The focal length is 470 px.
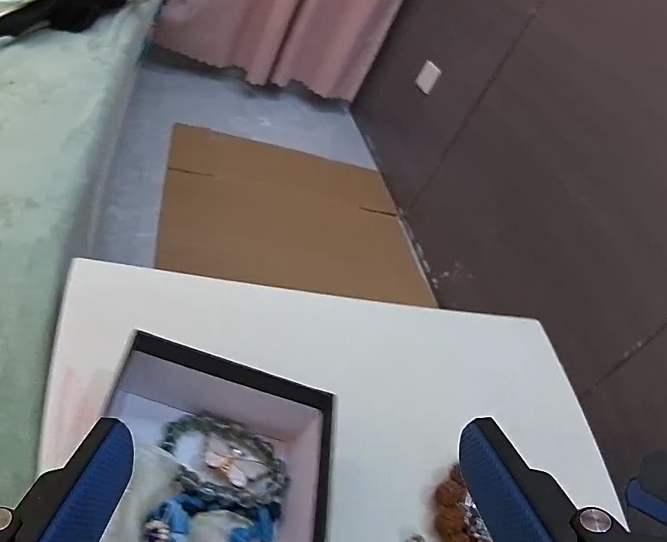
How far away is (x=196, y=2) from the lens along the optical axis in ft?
4.300

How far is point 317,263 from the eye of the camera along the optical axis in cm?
108.7

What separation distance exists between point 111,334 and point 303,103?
1.608m

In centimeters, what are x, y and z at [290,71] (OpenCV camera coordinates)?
(-14.4, -72.1, 158.6)

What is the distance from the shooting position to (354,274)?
3.650ft

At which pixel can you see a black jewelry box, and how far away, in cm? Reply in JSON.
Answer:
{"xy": [318, 492], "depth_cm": 19.2}

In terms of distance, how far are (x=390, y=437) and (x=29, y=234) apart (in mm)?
289

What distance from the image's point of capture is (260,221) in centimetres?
111.2

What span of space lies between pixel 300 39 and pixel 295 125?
309 millimetres

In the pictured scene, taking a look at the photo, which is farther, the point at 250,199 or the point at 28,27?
the point at 250,199

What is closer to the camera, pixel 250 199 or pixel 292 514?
pixel 292 514

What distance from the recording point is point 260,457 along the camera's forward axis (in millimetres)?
239

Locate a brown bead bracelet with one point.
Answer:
(445, 508)

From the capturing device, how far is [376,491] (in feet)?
0.861

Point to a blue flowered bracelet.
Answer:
(206, 540)

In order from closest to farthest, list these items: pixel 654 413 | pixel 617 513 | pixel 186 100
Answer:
pixel 617 513 → pixel 654 413 → pixel 186 100

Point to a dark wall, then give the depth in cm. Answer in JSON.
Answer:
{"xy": [631, 107], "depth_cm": 71.3}

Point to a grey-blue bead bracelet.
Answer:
(212, 435)

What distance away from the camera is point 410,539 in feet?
0.810

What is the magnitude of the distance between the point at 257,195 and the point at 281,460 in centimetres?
99.8

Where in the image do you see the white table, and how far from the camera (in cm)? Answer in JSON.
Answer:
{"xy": [442, 359], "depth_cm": 36.7}

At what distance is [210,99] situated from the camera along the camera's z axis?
1455mm

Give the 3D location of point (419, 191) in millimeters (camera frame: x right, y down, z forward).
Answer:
(247, -228, 1318)
